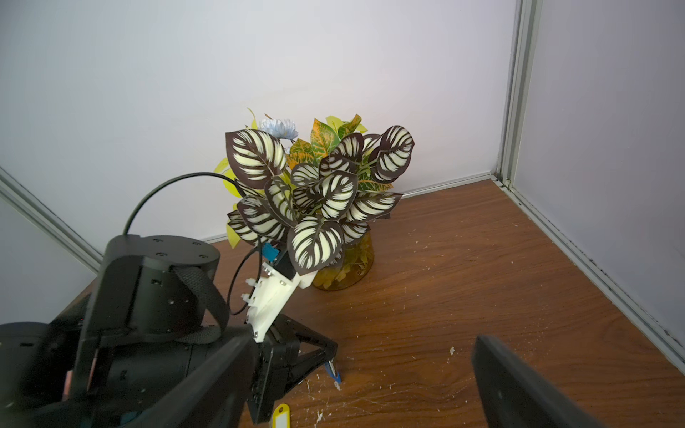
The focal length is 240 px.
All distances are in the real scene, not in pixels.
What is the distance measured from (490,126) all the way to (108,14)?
2.577ft

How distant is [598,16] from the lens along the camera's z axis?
333 mm

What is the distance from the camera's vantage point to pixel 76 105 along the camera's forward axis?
50.4 cm

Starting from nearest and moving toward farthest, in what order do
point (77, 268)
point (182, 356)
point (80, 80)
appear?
point (182, 356), point (80, 80), point (77, 268)

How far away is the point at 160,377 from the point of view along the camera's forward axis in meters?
0.180

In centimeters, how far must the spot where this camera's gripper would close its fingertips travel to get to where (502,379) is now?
5.0

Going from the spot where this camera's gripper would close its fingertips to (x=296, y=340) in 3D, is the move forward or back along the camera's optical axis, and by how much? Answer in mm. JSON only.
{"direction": "forward", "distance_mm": 144}

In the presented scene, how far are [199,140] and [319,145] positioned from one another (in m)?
0.435

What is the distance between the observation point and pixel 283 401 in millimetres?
327

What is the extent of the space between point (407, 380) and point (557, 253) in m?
0.316

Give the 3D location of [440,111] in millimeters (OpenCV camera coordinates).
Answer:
(194, -218, 541)

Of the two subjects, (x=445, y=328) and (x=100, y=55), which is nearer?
(x=445, y=328)

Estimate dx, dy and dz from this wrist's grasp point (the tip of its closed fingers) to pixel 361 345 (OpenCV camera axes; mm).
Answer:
(10, 131, 264)

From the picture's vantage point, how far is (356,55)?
18.76 inches

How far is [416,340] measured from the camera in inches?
13.64

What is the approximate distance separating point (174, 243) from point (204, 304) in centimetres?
5.5

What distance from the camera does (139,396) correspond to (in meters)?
0.173

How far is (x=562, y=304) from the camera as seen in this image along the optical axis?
0.334 meters

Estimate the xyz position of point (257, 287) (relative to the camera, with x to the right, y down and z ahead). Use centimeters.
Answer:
(-10.5, 7.3, 26.1)

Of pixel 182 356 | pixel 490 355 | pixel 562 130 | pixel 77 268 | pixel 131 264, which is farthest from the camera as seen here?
pixel 77 268

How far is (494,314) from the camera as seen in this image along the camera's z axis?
0.347 metres

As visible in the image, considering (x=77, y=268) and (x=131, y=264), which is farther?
(x=77, y=268)

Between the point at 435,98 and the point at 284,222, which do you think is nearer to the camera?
the point at 284,222

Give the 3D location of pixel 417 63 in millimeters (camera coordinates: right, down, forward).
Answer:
(129, -289, 488)

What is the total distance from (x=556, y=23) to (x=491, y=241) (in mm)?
360

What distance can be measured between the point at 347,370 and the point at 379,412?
6.4cm

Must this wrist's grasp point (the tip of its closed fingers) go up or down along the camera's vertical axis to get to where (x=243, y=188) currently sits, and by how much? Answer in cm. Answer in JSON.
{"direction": "up", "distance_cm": 7.8}
